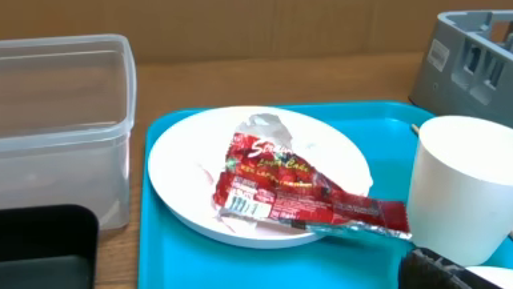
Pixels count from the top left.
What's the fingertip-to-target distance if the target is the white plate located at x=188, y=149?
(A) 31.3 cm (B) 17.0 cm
A
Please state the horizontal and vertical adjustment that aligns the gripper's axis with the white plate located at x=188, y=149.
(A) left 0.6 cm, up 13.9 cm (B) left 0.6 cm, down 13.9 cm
B
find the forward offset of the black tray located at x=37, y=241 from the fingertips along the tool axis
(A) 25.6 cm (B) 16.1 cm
B
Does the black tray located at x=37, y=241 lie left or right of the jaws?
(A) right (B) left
B
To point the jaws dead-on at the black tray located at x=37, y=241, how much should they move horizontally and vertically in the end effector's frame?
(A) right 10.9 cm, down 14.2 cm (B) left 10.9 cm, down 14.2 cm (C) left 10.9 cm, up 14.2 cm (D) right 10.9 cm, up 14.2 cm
B
